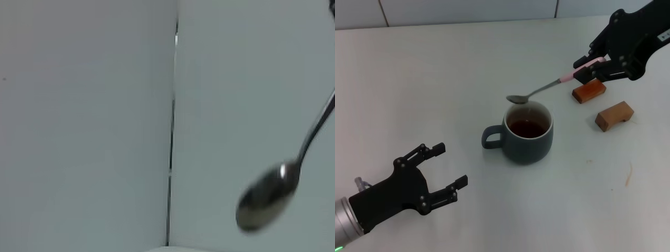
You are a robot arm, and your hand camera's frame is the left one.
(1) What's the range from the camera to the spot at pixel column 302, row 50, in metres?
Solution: About 0.826 m
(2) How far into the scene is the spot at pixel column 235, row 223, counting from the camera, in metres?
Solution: About 0.875 m
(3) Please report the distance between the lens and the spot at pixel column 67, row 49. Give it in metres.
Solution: About 0.709 m
